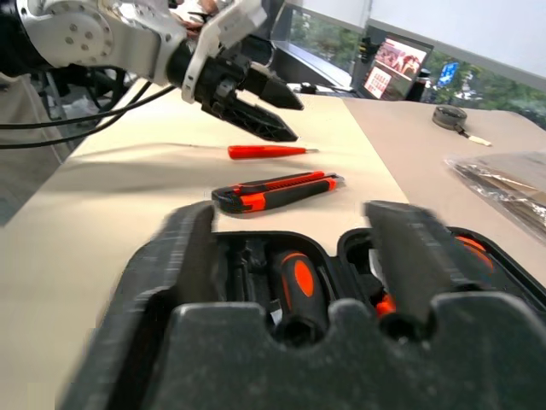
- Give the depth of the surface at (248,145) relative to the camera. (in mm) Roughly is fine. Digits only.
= 435
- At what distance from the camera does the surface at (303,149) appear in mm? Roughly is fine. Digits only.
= 470
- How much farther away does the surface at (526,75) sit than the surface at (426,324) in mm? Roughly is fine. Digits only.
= 714
